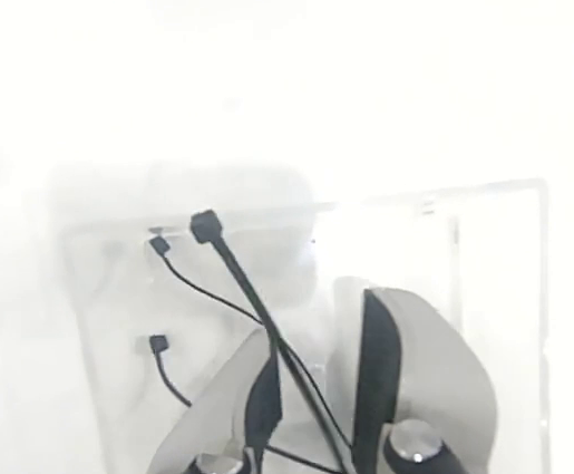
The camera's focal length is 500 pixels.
The range from the camera to point column 135, row 218 is 14 centimetres.
As far as I can tell, point column 240, row 179 is 14 centimetres from the camera.
The z-distance from the camera to point column 393, row 2 is 14 centimetres.
From point column 301, row 202 to point column 135, row 218 it is 4 centimetres.
The camera is separated from point column 283, row 237 by 14 centimetres.
Behind point column 239, row 373, at a greater camera distance, sits point column 301, row 202, by 3 centimetres.
